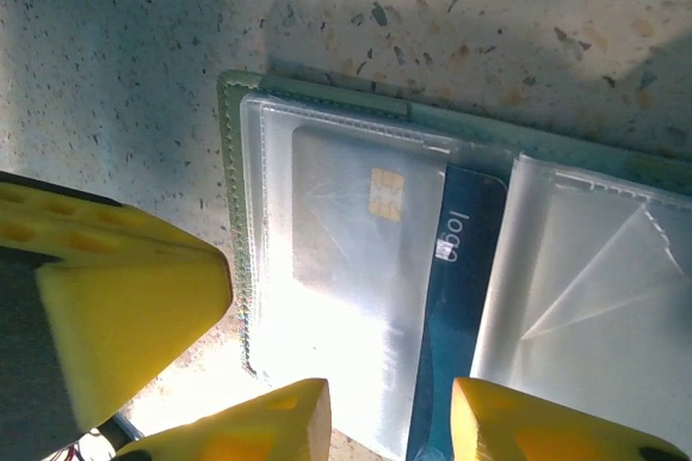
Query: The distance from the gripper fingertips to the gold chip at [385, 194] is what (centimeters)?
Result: 4 centimeters
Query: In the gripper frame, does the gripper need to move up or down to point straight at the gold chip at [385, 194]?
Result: Up
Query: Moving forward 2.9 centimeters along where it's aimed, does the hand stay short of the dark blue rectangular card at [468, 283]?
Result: No
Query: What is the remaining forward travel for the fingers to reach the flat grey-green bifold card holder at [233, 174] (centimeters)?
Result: 7 centimeters
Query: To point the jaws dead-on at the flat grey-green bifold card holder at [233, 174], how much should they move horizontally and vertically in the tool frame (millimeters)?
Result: Left by 48 millimeters, then up by 23 millimeters
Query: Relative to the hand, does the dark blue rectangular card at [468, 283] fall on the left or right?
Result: Right
